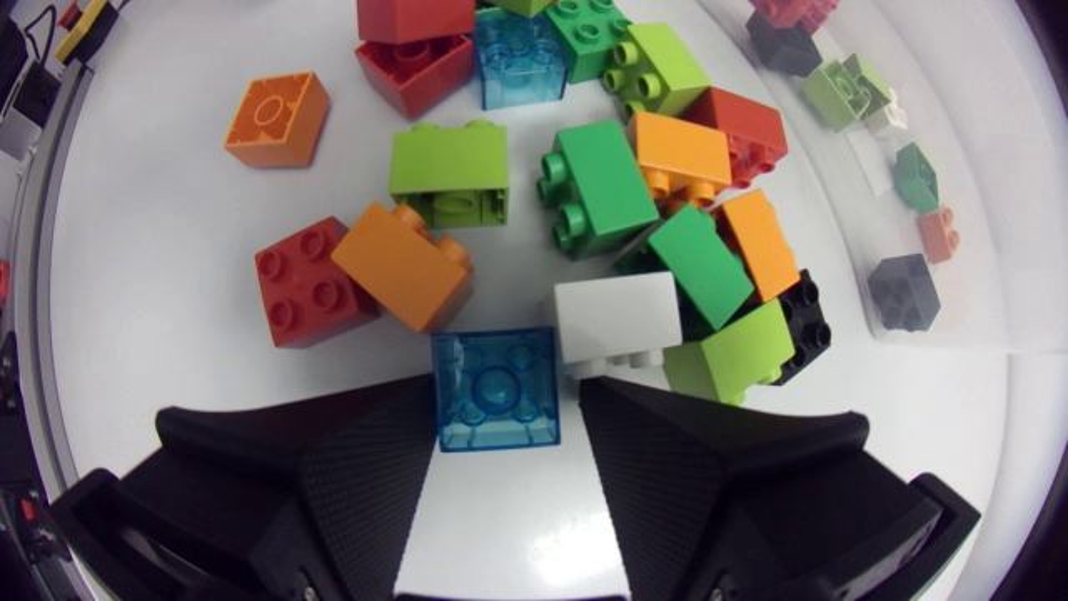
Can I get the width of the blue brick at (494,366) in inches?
For the blue brick at (494,366), the width is 1.2 inches.
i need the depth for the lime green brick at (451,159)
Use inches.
In this image, the depth of the lime green brick at (451,159) is roughly 3.7 inches.
